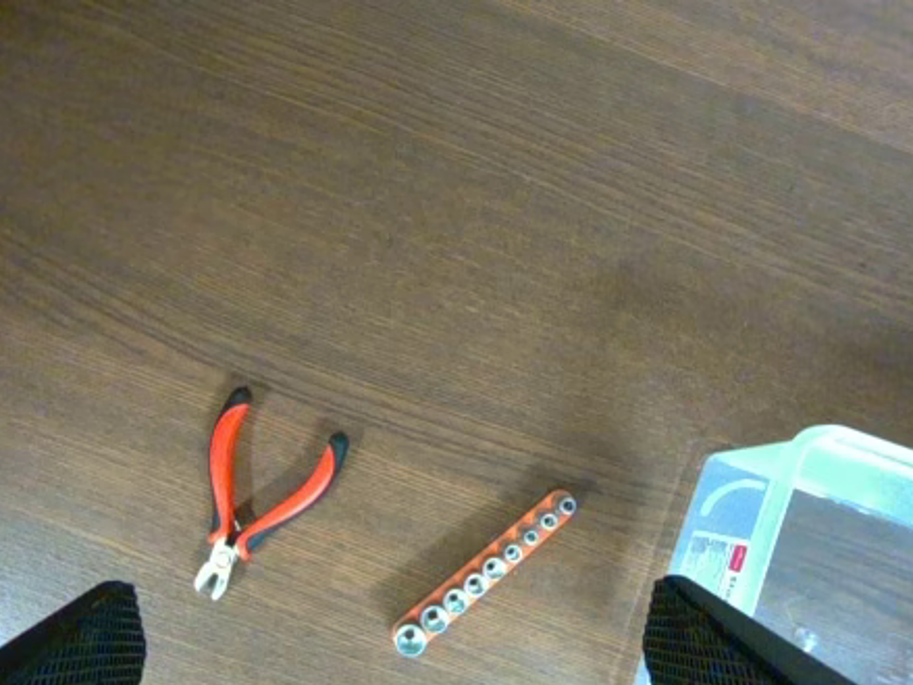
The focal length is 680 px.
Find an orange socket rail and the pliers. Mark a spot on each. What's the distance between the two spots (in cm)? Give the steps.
Orange socket rail: at (483, 573), depth ≈ 36.1 cm
Pliers: at (233, 542), depth ≈ 35.7 cm
Offset in the image plane ≈ 13.4 cm
Depth offset = 36.1 − 35.7 = 0.4 cm
Distance = √(offset in the image plane² + depth offset²) = √(13.4² + 0.4²) = 13.4 cm
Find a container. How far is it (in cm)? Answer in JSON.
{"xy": [870, 548], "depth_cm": 37.7}
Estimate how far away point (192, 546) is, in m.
0.363
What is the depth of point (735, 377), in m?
0.387
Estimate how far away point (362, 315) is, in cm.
38.3
